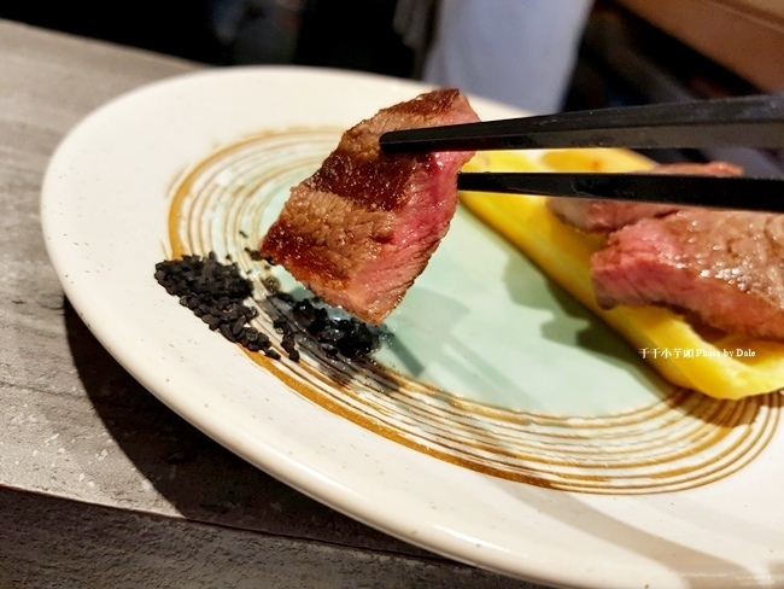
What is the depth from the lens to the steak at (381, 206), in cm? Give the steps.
Edge pixels: (459, 91), (312, 292)
Physical span across the view: about 7.2 cm
Span in the image = sqrt((459 - 312)^2 + (292 - 91)^2) = 249 px
Focal length: about 590 px
Depth = focal length * physical span / span in the image = 590 * 7.2 / 249 = 17.1 cm
